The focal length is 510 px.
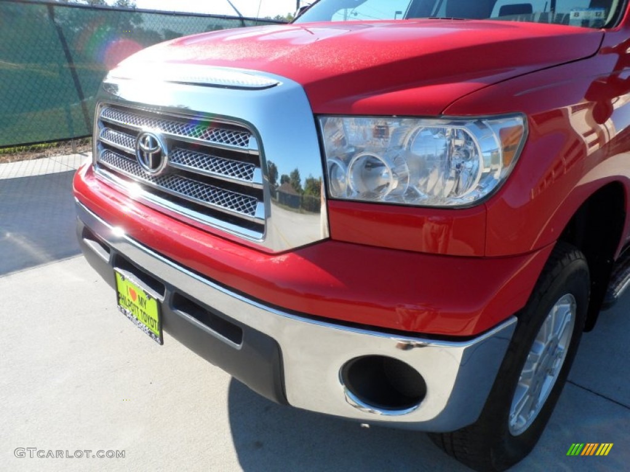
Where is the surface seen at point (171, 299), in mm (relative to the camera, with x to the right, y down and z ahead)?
(-508, 225, 1785)

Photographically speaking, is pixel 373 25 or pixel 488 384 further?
pixel 373 25

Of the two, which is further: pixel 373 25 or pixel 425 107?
pixel 373 25

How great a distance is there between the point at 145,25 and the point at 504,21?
258 inches

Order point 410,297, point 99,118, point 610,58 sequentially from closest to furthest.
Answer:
point 410,297
point 610,58
point 99,118

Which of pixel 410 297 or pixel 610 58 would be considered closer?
pixel 410 297

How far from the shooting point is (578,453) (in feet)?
6.72

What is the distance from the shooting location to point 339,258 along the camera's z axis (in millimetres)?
1417

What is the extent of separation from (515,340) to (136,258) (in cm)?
134

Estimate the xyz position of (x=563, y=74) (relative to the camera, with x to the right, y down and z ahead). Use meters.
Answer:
(0.80, -0.52, 1.63)

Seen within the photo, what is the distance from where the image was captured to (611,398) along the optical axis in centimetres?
235

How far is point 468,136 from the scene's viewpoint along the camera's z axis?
54.3 inches

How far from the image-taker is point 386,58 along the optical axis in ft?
5.08

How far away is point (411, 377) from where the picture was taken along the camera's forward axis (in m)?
1.48

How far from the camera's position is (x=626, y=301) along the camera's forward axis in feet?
10.8

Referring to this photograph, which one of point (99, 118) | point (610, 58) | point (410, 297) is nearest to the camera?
point (410, 297)

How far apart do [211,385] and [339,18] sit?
214cm

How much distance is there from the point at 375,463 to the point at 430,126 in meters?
1.33

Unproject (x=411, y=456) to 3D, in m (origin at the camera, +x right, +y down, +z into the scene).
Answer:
(0.38, 0.88, 2.01)

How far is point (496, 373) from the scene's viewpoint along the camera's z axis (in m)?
1.48

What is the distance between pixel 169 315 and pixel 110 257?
0.49m

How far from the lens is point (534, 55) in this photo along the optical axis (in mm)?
1673

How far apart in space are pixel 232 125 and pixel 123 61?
1109mm
